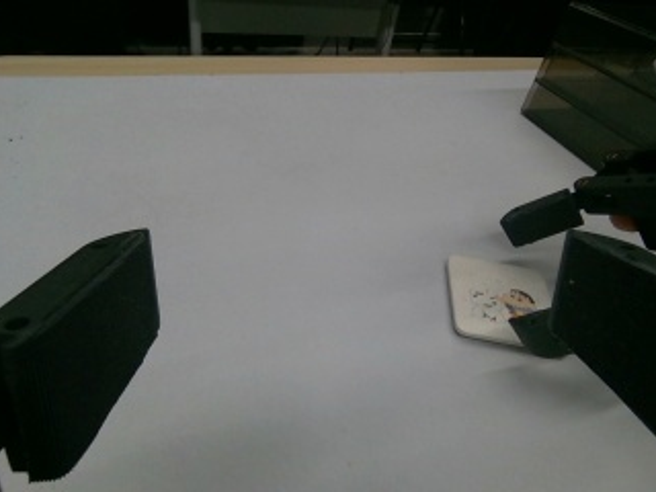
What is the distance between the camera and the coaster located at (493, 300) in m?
approximately 0.238 meters
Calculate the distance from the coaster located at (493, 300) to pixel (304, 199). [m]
approximately 0.128 meters
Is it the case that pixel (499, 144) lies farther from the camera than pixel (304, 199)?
yes
